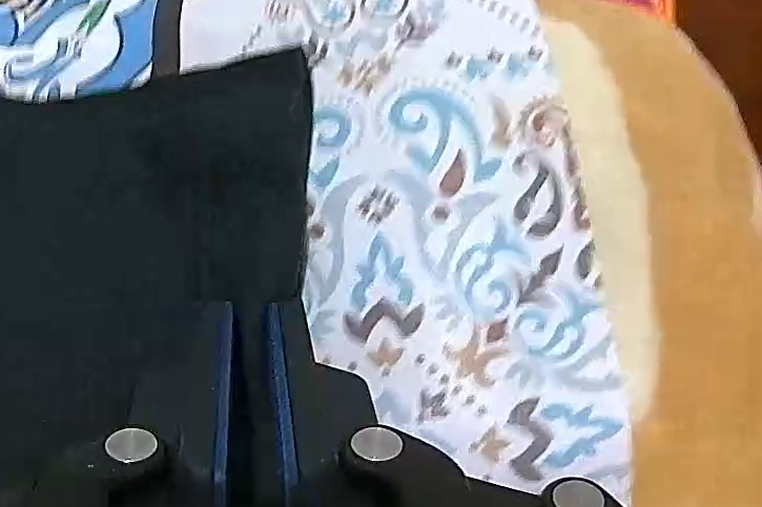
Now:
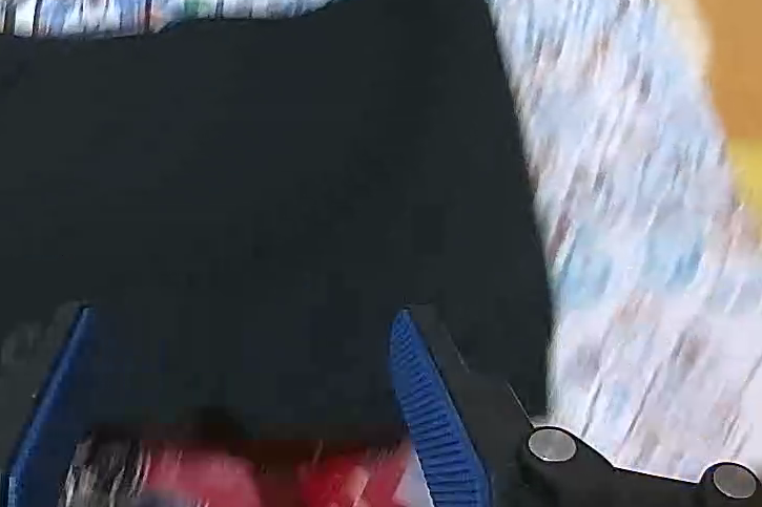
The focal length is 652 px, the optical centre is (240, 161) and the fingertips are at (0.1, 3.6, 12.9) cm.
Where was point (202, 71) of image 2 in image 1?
out of view
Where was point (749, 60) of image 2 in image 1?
[701, 408]
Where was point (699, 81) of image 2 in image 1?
[627, 441]
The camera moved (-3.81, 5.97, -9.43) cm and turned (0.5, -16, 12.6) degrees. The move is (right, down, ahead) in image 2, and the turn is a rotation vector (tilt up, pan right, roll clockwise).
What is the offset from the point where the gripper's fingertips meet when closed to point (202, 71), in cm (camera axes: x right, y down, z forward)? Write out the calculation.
In image 1: out of view, so can't triangulate
Estimated depth ≈ 27.2 cm
Right of the camera = (x - centre x) · depth / focal length = (202 - 240) · 27.2 / 652 = -1.6 cm
Down from the camera = (y - centre y) · depth / focal length = (71 - 161) · 27.2 / 652 = -3.8 cm
From the fingertips = (right, down, depth) - fingertips = (-1.6, -3.8, 27.2) - (0.1, 3.6, 12.9) = (-1.7, -7.4, 14.3) cm
If I closed now, would that point be between the fingertips? no
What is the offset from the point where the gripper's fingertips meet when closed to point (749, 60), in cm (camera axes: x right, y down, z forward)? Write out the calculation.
In image 1: (701, 408)
Lens distortion: too large to triangulate
Estimated depth ≈ 17.2 cm
Right of the camera ≈ 17.6 cm
Down from the camera ≈ -3.5 cm
From the fingertips = (right, down, depth) - fingertips = (17.6, -3.5, 17.2) - (0.1, 3.6, 12.9) = (17.5, -7.1, 4.3) cm
If I closed now, would that point be between the fingertips? no
